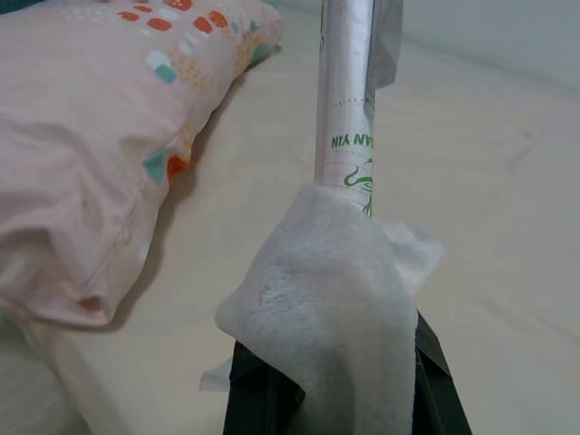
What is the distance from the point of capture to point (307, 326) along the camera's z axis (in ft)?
0.212

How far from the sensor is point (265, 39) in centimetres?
70.8

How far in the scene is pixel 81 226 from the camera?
0.883 feet

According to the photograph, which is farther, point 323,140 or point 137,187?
point 137,187

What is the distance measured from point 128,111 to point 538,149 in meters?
0.556

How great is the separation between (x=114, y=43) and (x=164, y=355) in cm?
31.7

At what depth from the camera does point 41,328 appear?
0.315 m

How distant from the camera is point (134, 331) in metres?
0.299

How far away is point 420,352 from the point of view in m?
0.071

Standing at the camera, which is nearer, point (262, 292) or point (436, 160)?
point (262, 292)

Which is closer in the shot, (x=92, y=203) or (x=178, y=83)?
(x=92, y=203)

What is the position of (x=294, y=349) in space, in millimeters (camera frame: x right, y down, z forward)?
(1, 24, 64)

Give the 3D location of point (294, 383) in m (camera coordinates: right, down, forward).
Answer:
(0.001, 0.031, 0.067)

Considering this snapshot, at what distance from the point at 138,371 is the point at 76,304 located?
0.072 metres

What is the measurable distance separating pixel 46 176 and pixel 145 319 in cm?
13.6

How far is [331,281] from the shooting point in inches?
2.60

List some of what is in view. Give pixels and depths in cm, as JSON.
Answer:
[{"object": "white wipe", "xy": [318, 308], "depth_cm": 6.5}]

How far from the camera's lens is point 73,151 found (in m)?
0.283
